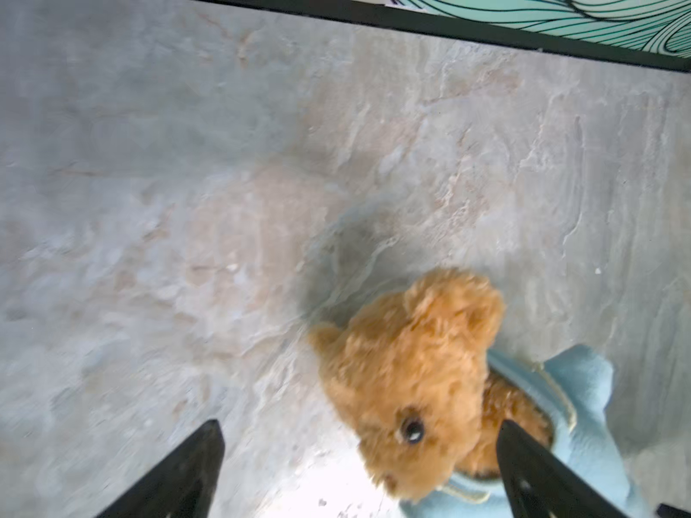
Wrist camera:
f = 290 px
Is the light-blue fleece garment at [568, 385] most distant from the left or right edge of the photo?
(1) right
(2) left
-> 2
If the image is split into two equal columns numbered 0 and 1 from the left, which holds the light-blue fleece garment at [568, 385], column 1 or column 0?
(1) column 1
(2) column 0
-> 1
